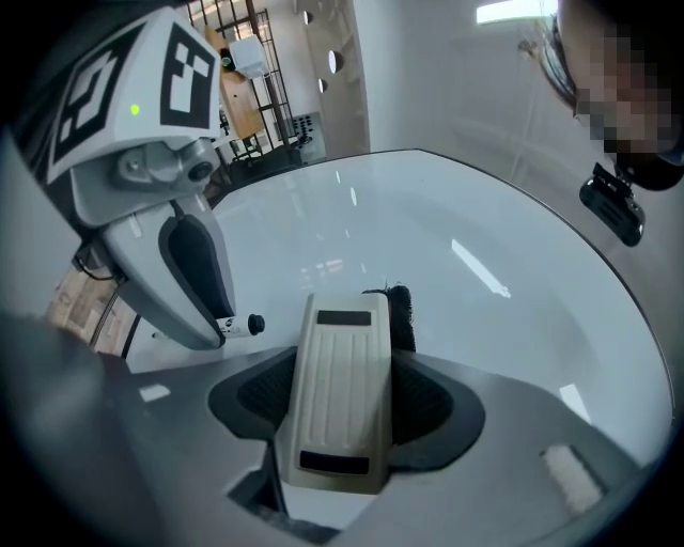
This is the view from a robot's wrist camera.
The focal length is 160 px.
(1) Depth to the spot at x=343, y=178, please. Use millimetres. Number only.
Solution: 395
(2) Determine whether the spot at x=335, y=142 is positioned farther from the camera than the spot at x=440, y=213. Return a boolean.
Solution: true
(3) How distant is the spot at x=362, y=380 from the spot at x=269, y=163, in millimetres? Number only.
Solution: 2454
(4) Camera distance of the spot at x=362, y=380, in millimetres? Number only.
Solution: 73
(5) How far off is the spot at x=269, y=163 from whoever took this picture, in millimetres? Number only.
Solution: 1776
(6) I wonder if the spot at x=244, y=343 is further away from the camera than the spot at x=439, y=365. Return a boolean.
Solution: true
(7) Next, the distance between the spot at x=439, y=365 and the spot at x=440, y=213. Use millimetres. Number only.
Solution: 247
